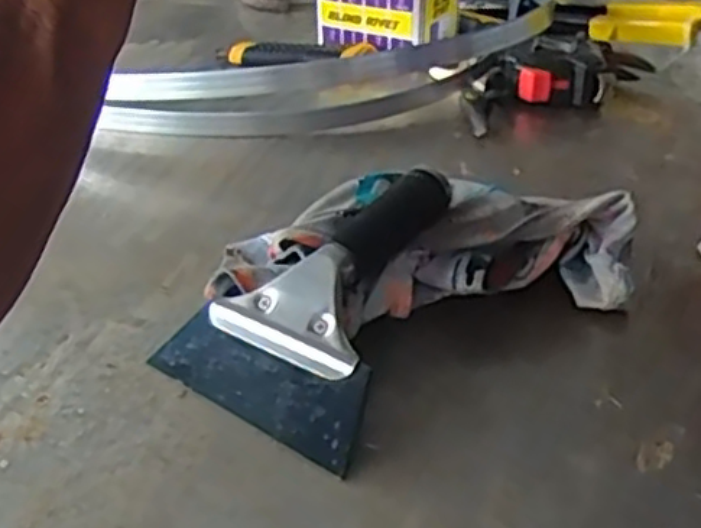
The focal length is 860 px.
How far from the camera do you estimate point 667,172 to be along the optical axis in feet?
2.04

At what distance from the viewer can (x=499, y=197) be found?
0.48 m

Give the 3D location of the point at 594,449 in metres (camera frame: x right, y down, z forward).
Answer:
(0.106, 0.081, 0.395)

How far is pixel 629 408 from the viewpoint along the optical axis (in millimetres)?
418

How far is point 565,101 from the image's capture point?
0.71m

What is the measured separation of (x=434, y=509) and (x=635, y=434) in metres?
0.10

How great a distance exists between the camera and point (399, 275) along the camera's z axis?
46.0 cm

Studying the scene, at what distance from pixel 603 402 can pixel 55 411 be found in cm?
26.0

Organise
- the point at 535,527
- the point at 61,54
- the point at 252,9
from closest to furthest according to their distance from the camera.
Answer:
the point at 61,54 → the point at 535,527 → the point at 252,9

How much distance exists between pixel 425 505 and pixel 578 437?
82 millimetres

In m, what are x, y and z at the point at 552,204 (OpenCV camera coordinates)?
(0.109, -0.033, 0.485)

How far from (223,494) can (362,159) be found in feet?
1.11

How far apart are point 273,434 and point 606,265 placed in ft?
0.67

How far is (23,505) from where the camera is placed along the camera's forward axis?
36.0 centimetres

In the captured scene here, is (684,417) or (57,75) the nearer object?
(57,75)

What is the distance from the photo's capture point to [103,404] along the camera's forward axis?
41.4 cm

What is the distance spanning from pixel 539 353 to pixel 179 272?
8.28 inches

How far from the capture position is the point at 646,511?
365 millimetres

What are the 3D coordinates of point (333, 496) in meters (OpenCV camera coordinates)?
(-0.008, 0.098, 0.367)

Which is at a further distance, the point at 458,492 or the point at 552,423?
the point at 552,423

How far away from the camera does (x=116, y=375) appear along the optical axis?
0.43m

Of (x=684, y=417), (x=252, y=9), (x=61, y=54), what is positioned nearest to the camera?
(x=61, y=54)

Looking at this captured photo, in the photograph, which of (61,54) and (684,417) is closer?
(61,54)
